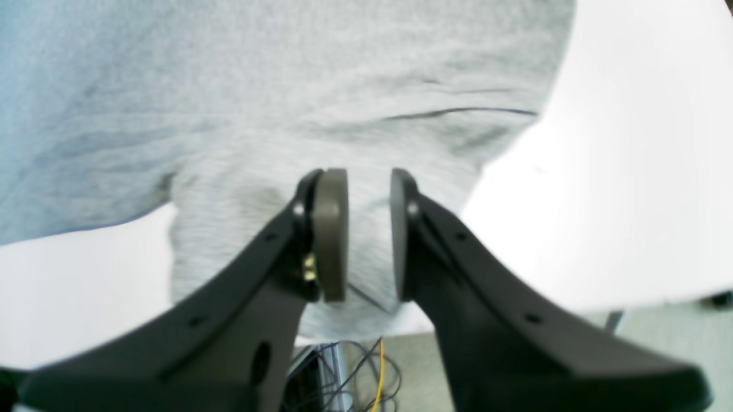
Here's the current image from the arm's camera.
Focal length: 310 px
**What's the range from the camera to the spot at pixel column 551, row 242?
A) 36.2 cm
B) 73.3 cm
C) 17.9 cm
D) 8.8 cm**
C

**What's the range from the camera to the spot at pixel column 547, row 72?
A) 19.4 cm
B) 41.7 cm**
A

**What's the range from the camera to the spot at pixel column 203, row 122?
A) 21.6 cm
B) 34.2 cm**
A

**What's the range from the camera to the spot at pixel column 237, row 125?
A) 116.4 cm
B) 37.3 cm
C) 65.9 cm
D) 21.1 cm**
D

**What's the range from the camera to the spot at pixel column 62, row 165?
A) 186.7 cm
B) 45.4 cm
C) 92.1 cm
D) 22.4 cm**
D

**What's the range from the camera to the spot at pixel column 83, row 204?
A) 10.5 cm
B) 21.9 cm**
B

